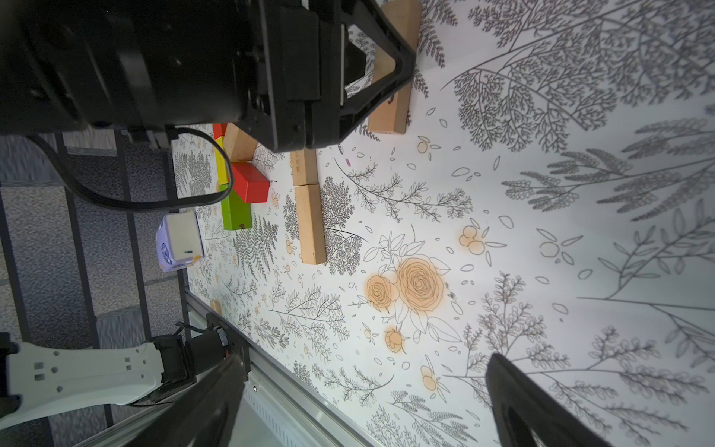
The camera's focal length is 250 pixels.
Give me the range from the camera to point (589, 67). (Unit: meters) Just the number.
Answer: 0.114
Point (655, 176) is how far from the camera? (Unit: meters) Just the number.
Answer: 0.104
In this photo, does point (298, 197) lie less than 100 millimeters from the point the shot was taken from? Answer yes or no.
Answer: no
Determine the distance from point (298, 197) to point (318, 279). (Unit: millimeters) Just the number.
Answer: 86
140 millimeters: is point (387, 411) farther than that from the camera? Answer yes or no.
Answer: yes
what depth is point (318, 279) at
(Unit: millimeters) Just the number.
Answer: 274
